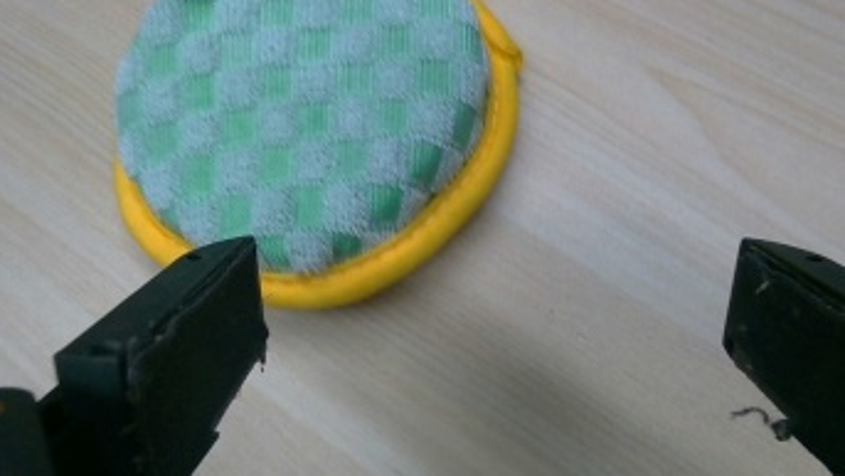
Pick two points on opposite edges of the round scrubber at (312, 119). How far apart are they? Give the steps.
Actual size ≈ 11.0 cm
Edges: (119, 119), (516, 119)
Size in the image = 516 − 119 = 397 px
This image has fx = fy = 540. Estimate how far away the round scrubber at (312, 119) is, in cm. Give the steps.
Distance = focal length × actual size ÷ size in the image = 540 × 11.0 ÷ 397 = 15.0 cm
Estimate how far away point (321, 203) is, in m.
0.13
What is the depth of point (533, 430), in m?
0.15
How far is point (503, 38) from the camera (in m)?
0.17
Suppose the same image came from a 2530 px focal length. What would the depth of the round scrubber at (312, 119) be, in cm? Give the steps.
Distance = focal length × actual size ÷ size in the image = 2530 × 11.0 ÷ 397 = 70.1 cm
